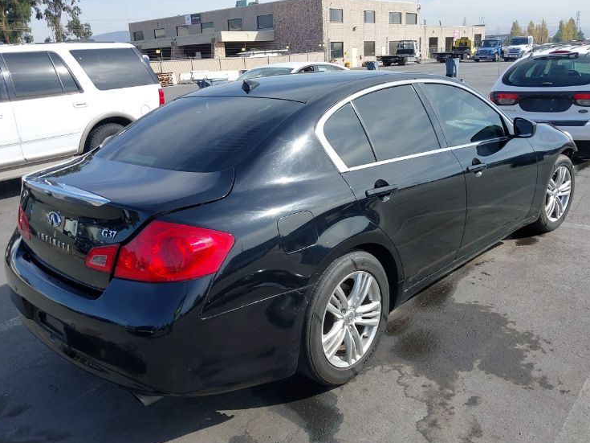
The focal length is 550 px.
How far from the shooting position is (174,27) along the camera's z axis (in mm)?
76931

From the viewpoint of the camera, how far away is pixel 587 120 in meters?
7.51

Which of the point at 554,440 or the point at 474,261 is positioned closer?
the point at 554,440

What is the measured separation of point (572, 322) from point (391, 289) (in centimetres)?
132

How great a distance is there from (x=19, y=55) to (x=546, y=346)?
22.8 feet

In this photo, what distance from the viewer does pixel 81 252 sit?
8.43 feet

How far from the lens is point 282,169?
9.11 feet

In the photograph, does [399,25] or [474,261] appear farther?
[399,25]

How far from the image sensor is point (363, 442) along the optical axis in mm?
2659

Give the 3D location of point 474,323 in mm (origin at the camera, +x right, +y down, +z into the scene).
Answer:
(1221, 693, 3740)

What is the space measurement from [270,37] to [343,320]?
224ft

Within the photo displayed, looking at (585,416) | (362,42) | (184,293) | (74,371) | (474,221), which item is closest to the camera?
(184,293)

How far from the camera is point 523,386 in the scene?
303cm

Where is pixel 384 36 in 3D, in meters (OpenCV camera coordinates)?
(11.53, -23.69, 70.86)

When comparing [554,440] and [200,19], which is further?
[200,19]

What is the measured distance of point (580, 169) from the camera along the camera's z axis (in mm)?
7999

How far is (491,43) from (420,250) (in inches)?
2146

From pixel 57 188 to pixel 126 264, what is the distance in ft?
2.27

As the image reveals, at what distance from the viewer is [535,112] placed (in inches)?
307

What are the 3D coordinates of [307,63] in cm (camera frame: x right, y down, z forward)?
(30, -364, 1275)

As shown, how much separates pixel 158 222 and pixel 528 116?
686cm

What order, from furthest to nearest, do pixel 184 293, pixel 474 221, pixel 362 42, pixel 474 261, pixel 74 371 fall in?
pixel 362 42
pixel 474 261
pixel 474 221
pixel 74 371
pixel 184 293

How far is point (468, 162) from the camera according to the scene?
3853 millimetres
